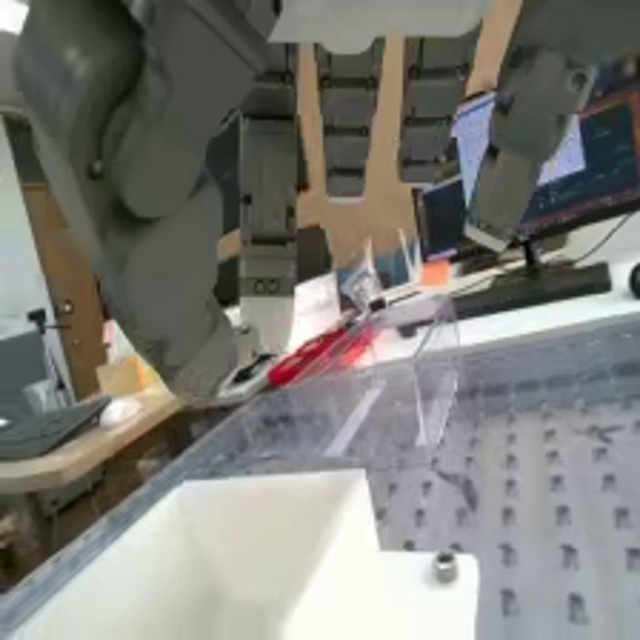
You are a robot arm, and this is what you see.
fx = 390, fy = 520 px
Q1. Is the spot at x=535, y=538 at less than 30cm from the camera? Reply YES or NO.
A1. YES

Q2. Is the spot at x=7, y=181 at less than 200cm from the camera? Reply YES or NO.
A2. NO

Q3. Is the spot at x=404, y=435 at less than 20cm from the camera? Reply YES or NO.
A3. NO

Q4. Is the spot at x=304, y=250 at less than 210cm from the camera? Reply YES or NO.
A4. YES

